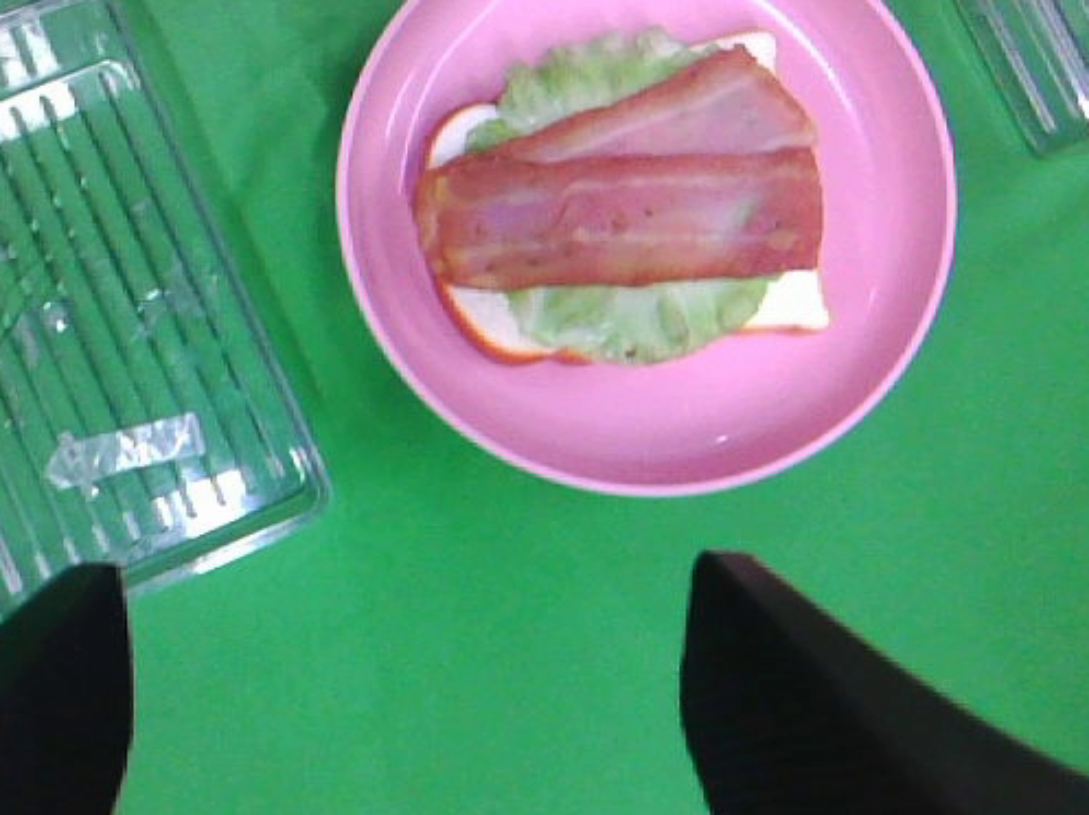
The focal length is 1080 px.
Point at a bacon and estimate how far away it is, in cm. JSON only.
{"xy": [643, 217], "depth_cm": 36.5}
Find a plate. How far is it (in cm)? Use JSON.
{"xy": [730, 415], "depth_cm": 38.6}
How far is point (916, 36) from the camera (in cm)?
40.5
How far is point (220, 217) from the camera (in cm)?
38.9
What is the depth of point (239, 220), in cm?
39.0
